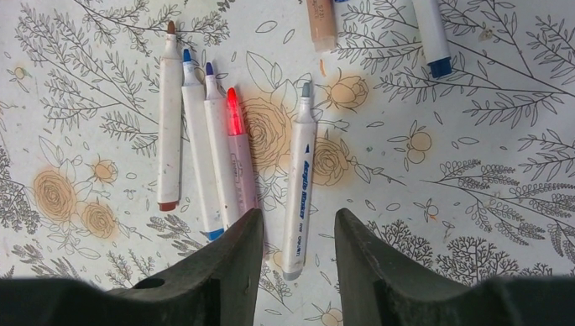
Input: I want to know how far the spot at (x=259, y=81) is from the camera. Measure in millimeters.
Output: 202
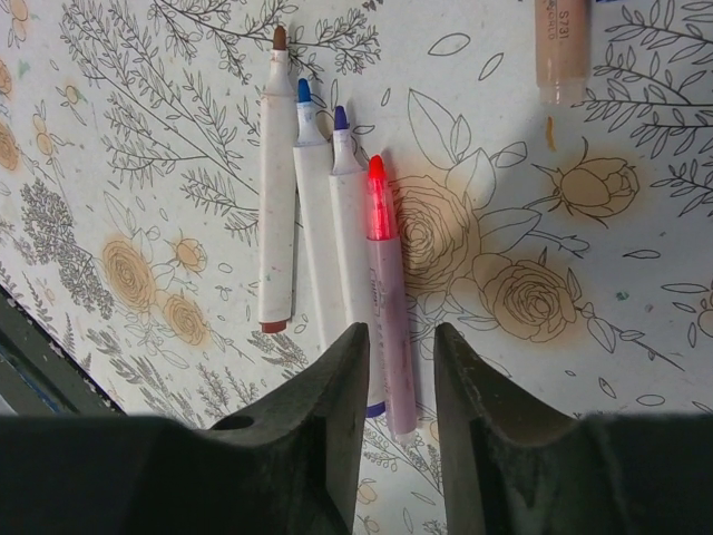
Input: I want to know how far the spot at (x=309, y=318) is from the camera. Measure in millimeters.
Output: 198
